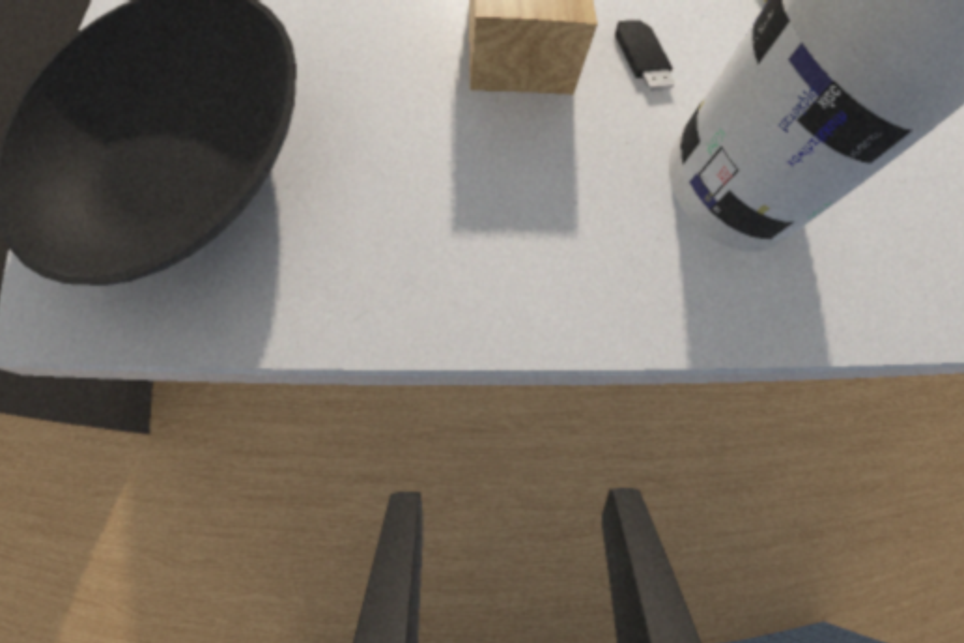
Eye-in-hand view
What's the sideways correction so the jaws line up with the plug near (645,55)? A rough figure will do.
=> It comes to 3 inches right.
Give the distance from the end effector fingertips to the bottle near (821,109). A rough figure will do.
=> Something like 6 inches.
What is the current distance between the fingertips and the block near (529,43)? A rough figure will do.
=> The gap is 7 inches.
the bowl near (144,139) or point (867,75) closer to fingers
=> Go with point (867,75).
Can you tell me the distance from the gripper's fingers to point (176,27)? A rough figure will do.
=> I estimate 10 inches.
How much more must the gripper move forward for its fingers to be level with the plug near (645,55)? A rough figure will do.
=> The plug near (645,55): 8 inches.
